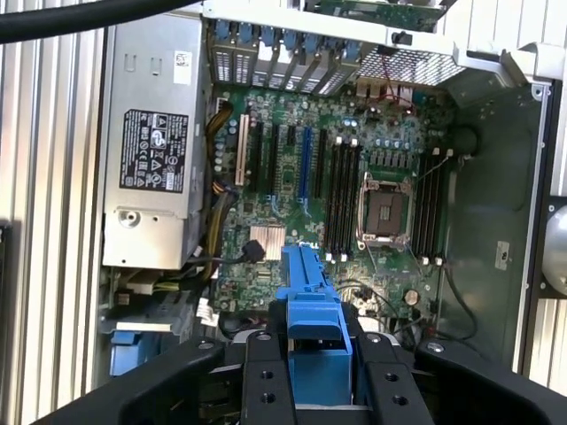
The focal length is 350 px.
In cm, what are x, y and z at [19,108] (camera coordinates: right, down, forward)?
(-32.4, -13.3, 42.4)

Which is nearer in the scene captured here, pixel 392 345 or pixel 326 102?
pixel 392 345

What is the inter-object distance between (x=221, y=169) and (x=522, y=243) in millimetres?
340

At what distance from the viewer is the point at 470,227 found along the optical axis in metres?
0.437

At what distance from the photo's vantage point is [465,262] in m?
0.444

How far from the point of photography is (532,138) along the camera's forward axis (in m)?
0.343

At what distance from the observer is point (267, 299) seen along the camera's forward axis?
1.504 feet

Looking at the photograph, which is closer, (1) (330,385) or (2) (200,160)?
(1) (330,385)

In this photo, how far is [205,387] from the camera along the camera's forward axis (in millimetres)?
97

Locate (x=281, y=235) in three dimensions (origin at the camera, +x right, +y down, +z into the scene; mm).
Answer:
(-2, 25, 449)

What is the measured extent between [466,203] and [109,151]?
0.417m

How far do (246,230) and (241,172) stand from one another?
76 mm

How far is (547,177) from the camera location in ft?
1.103

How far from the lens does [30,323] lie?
438 mm

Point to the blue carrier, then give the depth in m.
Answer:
(311, 309), 0.115 m

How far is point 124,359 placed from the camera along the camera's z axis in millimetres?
301

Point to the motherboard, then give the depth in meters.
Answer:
[354, 176], 0.461 meters

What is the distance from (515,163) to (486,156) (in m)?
0.053

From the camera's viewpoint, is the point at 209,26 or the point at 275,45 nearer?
the point at 209,26
